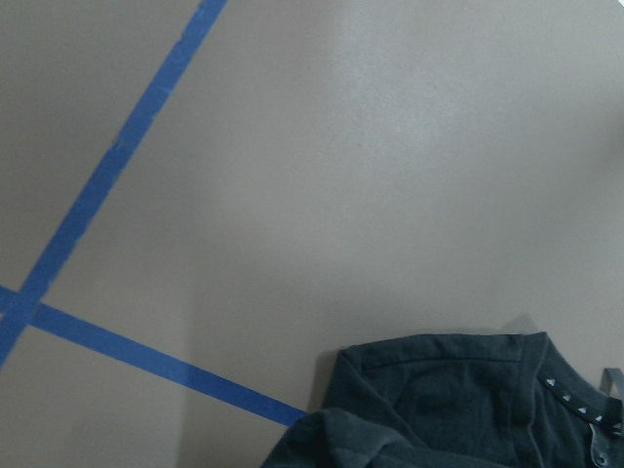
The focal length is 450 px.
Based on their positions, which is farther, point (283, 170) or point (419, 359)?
point (419, 359)

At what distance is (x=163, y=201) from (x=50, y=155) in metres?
0.050

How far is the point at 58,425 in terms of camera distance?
19.1 cm

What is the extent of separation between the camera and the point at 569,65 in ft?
1.137

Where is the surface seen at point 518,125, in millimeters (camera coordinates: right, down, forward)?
(145, -78, 319)

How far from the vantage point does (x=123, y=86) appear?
21.0cm

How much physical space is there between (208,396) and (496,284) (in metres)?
0.197

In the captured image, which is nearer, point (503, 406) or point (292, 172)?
point (292, 172)

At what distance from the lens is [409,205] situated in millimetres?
275

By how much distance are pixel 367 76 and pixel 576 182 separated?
0.623 ft

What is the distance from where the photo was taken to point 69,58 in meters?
0.202

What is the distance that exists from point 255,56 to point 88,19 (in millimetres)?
80

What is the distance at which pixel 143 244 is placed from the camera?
8.26 inches

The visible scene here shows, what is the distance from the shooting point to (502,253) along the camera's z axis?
30.5 centimetres

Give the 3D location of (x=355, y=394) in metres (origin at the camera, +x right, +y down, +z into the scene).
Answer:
(0.023, 0.085, 0.244)

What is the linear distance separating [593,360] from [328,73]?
11.22 inches

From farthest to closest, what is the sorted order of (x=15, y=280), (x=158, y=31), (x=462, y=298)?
1. (x=462, y=298)
2. (x=158, y=31)
3. (x=15, y=280)

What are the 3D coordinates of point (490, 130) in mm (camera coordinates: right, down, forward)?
(121, -72, 307)

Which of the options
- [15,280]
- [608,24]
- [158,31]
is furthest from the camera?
[608,24]

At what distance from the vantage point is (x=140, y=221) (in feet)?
0.688

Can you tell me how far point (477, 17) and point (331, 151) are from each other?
0.154 m

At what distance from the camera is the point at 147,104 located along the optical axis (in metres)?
0.214

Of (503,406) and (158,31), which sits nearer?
(158,31)
